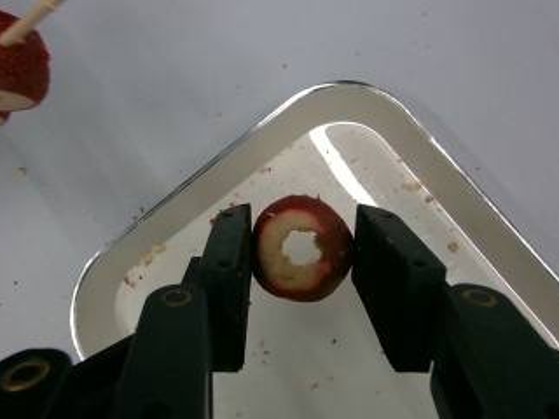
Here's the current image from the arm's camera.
Input: Hey, how wide's the fruit near [299, 283]? Tell me briefly.
Output: 0.022 m or so.
Input: From this vantage point, how far off is the tray near [341, 147]? Tell me briefly.
Output: About 0.151 m from the camera.
Input: Guess how far the fruit near [299, 283] is from the lens. Tell me briefly.
Output: 0.085 m from the camera.
